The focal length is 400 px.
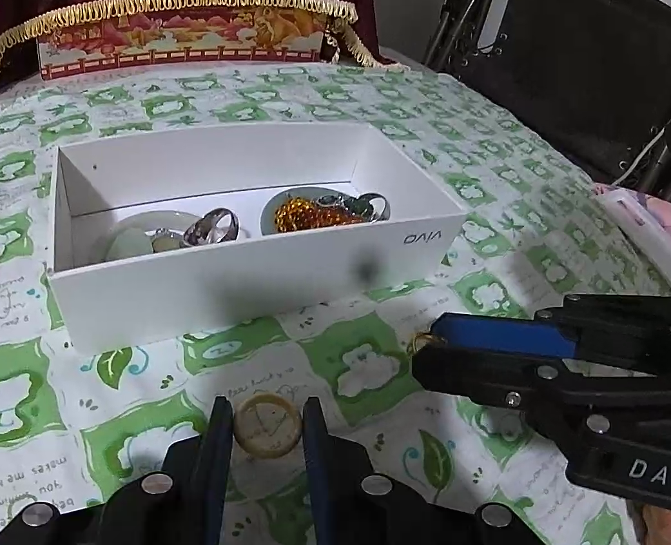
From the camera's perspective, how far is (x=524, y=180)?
14.94 inches

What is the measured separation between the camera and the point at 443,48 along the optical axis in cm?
77.4

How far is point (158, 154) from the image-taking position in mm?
184

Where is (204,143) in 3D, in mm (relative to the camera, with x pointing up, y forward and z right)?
(70, 194, -67)

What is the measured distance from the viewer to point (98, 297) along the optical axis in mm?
114

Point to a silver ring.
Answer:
(211, 227)

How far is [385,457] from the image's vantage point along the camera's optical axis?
0.437ft

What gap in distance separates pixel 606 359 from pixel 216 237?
0.610 feet

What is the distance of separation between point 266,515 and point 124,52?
1.744 ft

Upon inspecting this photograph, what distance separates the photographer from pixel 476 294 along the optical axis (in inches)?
8.58

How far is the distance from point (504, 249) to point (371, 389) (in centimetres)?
16.3

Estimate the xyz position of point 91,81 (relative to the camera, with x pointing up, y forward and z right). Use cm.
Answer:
(23.0, 35.3, -26.5)

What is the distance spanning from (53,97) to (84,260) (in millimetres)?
251

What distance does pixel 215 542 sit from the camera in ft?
0.22

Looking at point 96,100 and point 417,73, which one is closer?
point 96,100

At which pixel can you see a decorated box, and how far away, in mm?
[182,45], 437 mm

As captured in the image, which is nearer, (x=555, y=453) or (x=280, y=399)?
(x=280, y=399)

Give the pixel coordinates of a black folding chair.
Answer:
(589, 45)

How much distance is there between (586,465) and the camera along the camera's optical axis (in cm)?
8.1

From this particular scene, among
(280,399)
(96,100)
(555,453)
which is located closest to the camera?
(280,399)

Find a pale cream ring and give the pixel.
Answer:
(269, 424)

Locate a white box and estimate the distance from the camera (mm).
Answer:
(267, 290), 156 mm
